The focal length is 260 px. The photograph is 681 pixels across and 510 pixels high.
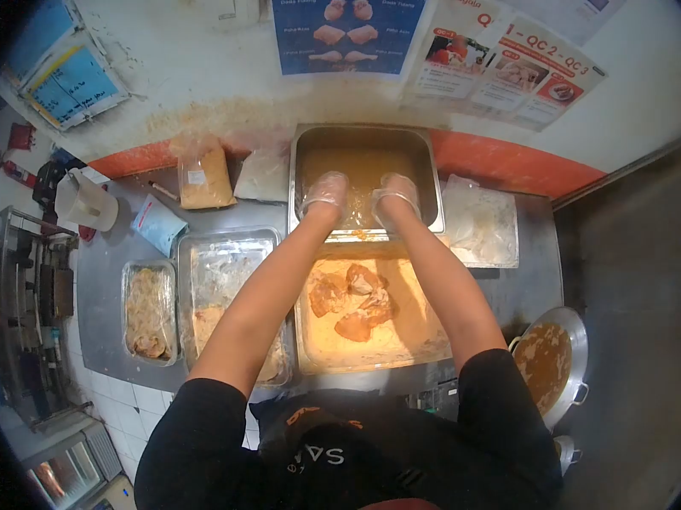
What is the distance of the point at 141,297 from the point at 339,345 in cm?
53.1

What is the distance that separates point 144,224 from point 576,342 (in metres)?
1.492

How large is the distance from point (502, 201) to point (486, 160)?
19.1cm

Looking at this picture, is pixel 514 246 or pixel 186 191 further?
pixel 514 246

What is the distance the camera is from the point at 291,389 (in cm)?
56.8

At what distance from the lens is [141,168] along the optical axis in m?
0.611

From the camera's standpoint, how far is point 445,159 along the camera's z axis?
706 millimetres

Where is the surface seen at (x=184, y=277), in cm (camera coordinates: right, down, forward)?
(-40.5, 6.1, 59.2)

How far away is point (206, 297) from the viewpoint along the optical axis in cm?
61.2

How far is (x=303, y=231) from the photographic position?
1.415 ft

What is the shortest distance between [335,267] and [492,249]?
1.976ft

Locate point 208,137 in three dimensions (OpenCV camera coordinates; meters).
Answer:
(-0.320, -0.275, 0.525)

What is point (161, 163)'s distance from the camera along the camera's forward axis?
2.026ft

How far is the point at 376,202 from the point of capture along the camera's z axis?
0.507 metres

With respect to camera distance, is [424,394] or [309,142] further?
[424,394]

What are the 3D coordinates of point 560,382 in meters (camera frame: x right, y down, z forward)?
(0.821, 0.500, 0.640)

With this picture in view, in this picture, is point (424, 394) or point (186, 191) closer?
point (186, 191)

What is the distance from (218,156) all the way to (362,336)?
56.6cm

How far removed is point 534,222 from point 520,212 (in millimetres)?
106

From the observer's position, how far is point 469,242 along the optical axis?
0.845 m

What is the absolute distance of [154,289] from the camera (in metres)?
0.540
